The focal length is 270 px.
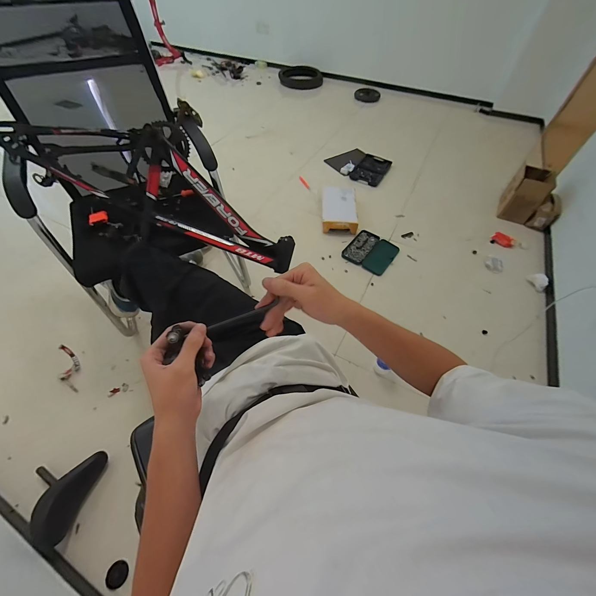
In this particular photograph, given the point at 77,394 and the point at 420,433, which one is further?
the point at 77,394

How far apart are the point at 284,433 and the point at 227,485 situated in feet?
0.265

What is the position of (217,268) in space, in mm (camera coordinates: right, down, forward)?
(-414, -149, 1371)

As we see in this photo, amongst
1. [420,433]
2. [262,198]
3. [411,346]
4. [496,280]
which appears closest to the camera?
[420,433]

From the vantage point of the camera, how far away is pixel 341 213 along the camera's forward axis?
151.0cm

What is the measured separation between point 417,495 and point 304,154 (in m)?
2.264

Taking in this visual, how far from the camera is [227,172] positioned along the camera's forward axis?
1908mm

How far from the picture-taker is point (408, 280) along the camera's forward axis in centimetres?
136.1

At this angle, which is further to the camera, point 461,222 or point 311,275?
point 461,222

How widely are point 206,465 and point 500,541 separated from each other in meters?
0.336

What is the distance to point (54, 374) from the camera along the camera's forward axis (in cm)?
104.4

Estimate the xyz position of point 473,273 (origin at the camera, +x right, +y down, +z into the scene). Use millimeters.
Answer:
(919, -129, 1397)

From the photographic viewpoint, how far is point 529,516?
0.161 m

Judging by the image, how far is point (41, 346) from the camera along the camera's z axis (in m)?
1.103

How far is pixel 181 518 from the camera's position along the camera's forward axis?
29.7 cm

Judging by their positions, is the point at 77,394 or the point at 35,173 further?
the point at 77,394

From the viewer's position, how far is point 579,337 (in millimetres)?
1013

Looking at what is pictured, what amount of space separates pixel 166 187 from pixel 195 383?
90.3cm

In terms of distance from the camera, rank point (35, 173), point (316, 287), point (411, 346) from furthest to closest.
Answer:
1. point (35, 173)
2. point (411, 346)
3. point (316, 287)

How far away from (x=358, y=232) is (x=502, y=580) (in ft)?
5.025

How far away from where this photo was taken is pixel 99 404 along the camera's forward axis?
1.007 metres

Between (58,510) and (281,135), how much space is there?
2588mm

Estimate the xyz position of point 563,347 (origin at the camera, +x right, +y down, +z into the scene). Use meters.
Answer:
(1.062, 0.197, 1.069)
